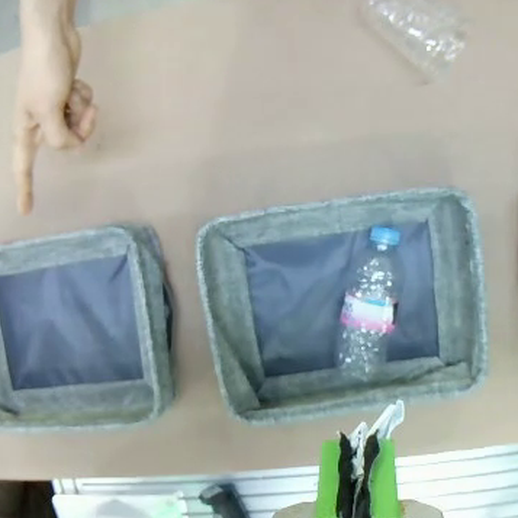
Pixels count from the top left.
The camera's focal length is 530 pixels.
What's the biggest dimension of the bottle at [369, 311]?
~6.5 inches
With the gripper opened to 5 inches, will the bottle at [369, 311] fit between the fingers? True or false?
true
What depth would a depth sensor at the camera report for the bottle at [369, 311]?
~21.9 inches
